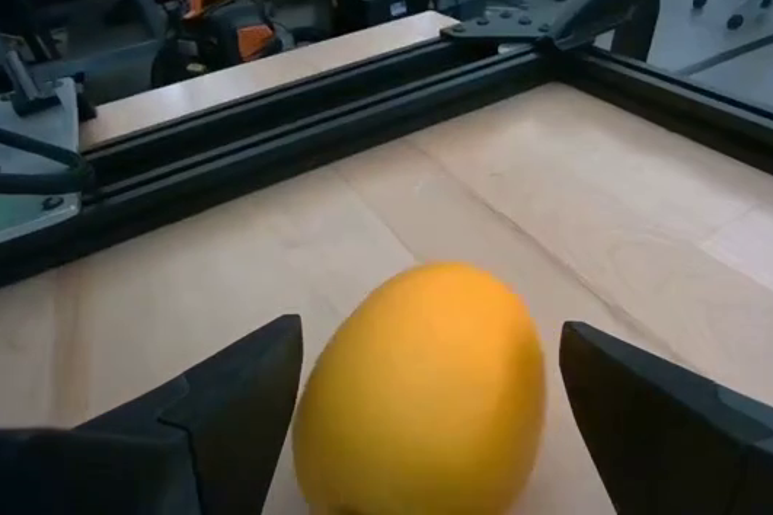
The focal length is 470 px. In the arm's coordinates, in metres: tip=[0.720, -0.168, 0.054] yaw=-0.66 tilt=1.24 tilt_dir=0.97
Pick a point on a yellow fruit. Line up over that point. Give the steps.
Yellow fruit: at (417, 426)
Going straight down, the gripper lands at: (438, 337)
Offset right in the picture ≈ -0.005 m
Offset up in the picture ≈ -0.024 m
Picture right, in the arm's axes = (cos(yaw), sin(yaw)) = (cos(-0.66), sin(-0.66)) = (0.790, -0.613)
Picture up, in the arm's axes = (-sin(yaw), cos(yaw)) = (0.613, 0.790)
Move = offset right × picture right + offset up × picture up = -0.005 × (0.790, -0.613) + (-0.024) × (0.613, 0.790) = (-0.019, -0.016) m
Goal = tip + move = (0.720, -0.168) + (-0.019, -0.016) = (0.701, -0.184) m
Distance to move = √((-0.019)² + (-0.016)²) = 0.025 m
Lined up before the move (within 0.02 m)? 0.025 ≥ 0.02, so no
